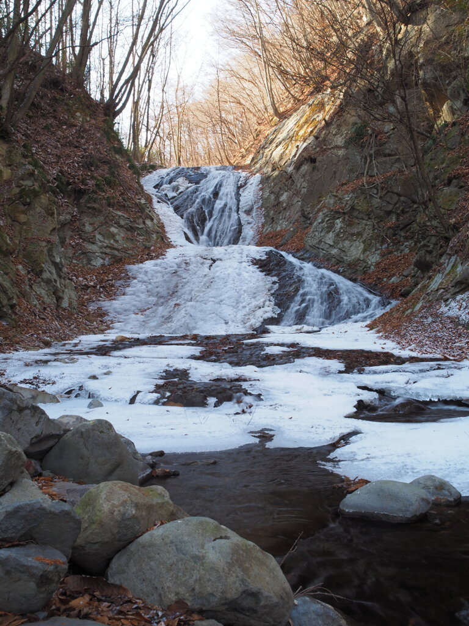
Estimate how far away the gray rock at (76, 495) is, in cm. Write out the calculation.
Opposite edges: (54, 485), (96, 485)
Actual span ≈ 28.1 cm
Span in the image = 96 - 54 = 42 px
Focal length ≈ 430 px
Distance from the camera = focal length * actual span / span in the image = 430 * 28.1 / 42 = 287.7 cm
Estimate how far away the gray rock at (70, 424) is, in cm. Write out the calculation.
Opposite edges: (56, 419), (87, 421)
Actual span ≈ 32.2 cm
Span in the image = sqrt((87 - 56)^2 + (421 - 419)^2) = 31 px
Distance from the camera = focal length * actual span / span in the image = 430 * 32.2 / 31 = 446.6 cm
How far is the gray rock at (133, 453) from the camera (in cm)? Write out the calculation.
Opposite edges: (118, 433), (140, 473)
Actual span ≈ 44.3 cm
Span in the image = sqrt((140 - 118)^2 + (473 - 433)^2) = 46 px
Distance from the camera = focal length * actual span / span in the image = 430 * 44.3 / 46 = 414.1 cm
